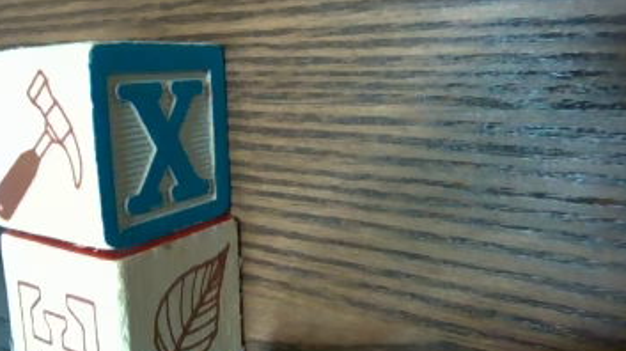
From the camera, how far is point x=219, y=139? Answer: Its depth is about 3.9 inches.
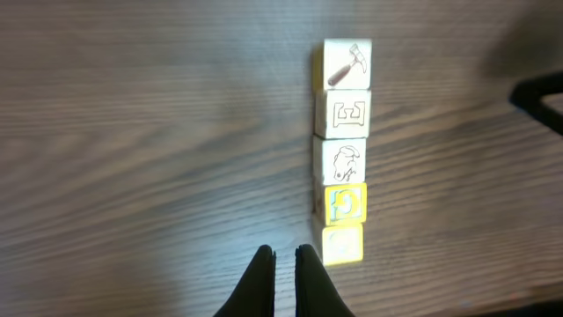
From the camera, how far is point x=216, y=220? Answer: Its depth is about 8.5 inches.
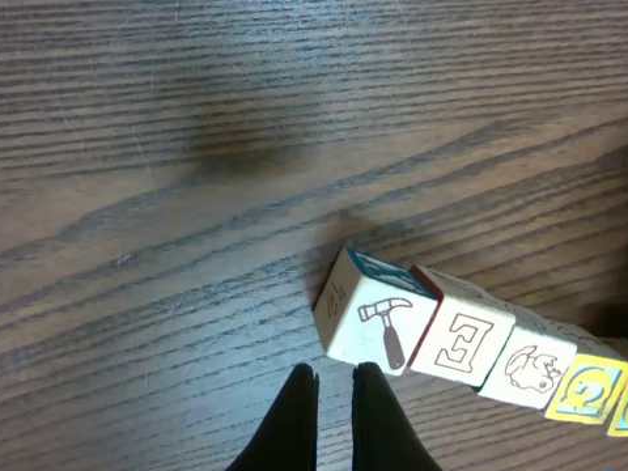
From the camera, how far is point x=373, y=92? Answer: Its depth is about 5.7 inches.
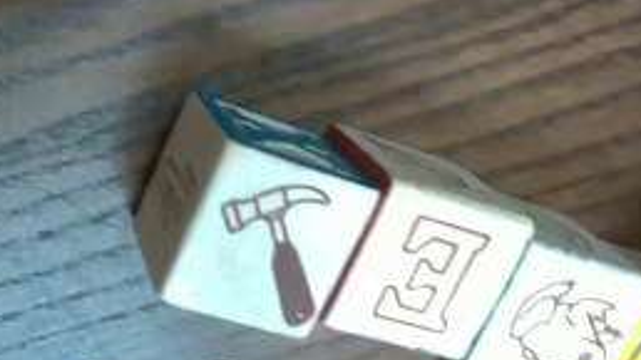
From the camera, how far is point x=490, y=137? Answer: Its depth is about 7.1 inches.
